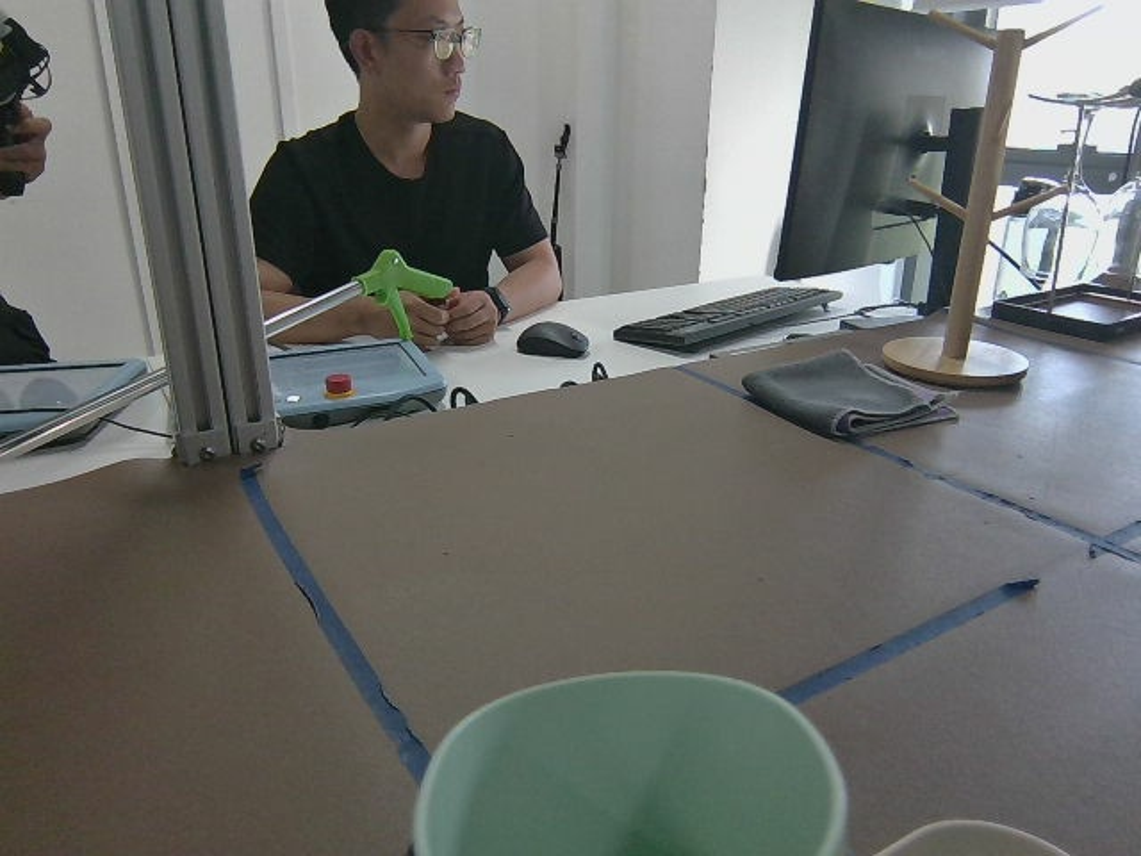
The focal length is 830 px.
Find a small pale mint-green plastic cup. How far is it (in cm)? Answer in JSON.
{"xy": [628, 762], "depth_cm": 18.4}
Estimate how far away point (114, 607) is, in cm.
40.7
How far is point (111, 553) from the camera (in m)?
0.455
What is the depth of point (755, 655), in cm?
37.5
